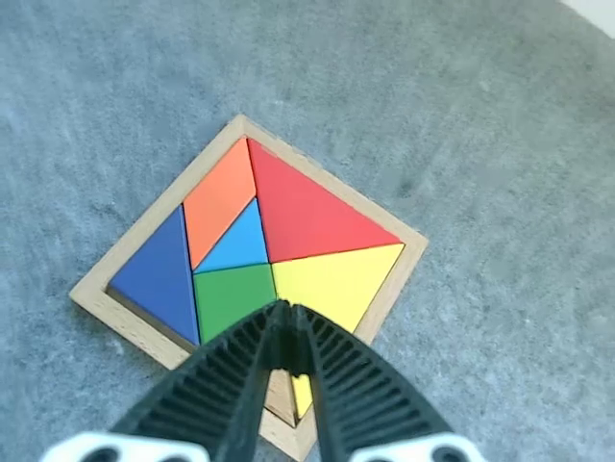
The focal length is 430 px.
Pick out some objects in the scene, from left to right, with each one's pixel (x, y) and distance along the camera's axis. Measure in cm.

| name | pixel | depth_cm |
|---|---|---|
| dark blue triangle block | [158, 278] | 19.0 |
| orange parallelogram block | [211, 207] | 20.7 |
| green square block | [224, 297] | 19.3 |
| dark blue triangle block | [243, 243] | 20.3 |
| wooden puzzle tray | [253, 221] | 20.8 |
| red triangle block | [301, 218] | 21.4 |
| yellow triangle block | [340, 287] | 20.6 |

